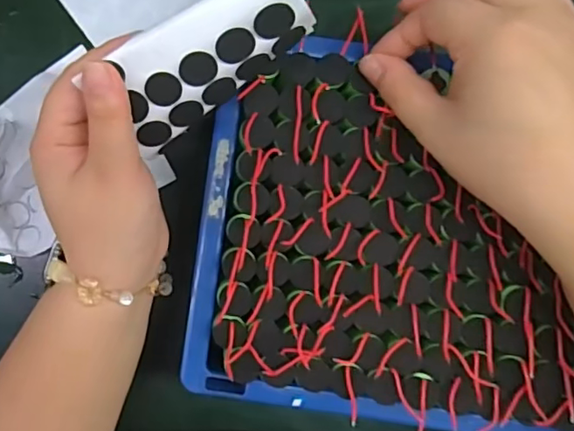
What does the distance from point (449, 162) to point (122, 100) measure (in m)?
0.153

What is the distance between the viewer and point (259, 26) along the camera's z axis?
9.77 inches

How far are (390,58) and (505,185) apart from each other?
83mm

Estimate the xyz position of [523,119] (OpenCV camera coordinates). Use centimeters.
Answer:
(9.3, -4.1, 26.0)

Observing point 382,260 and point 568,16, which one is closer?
point 568,16

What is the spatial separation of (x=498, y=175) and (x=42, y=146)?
210 mm

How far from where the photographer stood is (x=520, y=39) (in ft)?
0.847

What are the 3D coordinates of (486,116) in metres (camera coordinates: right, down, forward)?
(0.081, -0.043, 0.266)

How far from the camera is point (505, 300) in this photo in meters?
0.328

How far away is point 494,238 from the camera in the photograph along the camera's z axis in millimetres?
321

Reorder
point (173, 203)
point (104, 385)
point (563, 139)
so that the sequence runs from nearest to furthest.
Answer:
1. point (563, 139)
2. point (104, 385)
3. point (173, 203)

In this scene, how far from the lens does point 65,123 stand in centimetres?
25.9

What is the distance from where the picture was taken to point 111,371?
30.8 cm

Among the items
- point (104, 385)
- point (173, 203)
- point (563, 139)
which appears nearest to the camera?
point (563, 139)

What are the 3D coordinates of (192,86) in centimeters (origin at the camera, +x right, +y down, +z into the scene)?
(-4.6, -6.2, 26.4)

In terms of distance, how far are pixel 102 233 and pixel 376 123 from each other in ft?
0.515

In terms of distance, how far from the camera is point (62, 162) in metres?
0.260

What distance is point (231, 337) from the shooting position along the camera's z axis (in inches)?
11.93

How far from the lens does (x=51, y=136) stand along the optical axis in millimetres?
260

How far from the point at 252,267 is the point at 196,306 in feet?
0.130

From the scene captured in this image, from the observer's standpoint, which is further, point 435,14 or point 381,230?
point 381,230

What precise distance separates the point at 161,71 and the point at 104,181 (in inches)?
2.31
